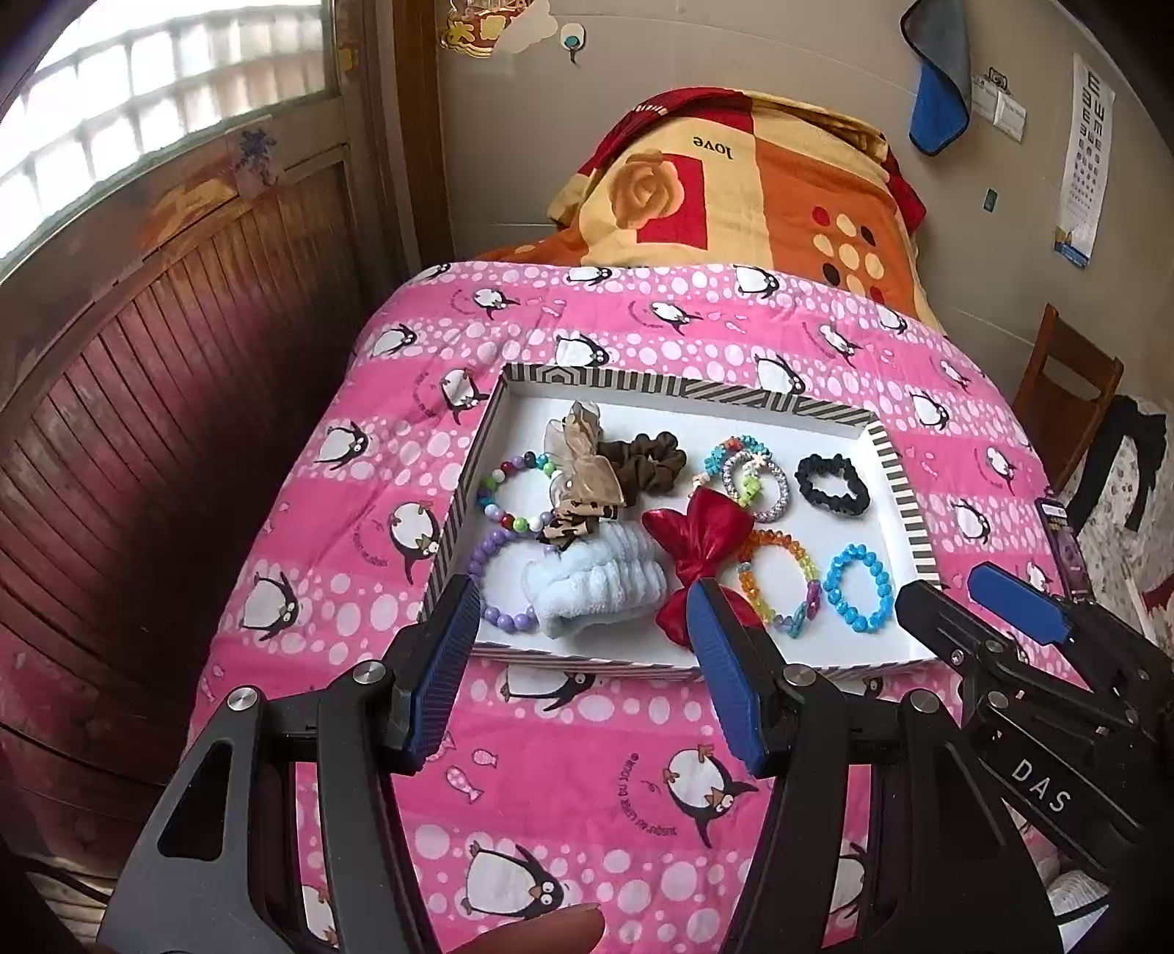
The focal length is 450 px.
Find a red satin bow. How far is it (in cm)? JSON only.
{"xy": [701, 543], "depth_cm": 27.3}
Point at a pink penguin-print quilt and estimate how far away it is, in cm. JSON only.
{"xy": [587, 741], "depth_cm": 21.4}
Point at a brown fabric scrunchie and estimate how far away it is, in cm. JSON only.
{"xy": [646, 462], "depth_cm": 30.9}
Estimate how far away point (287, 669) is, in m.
0.22
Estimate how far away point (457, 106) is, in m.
0.54
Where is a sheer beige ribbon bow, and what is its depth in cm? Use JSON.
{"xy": [583, 459], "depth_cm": 27.8}
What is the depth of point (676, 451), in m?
0.32
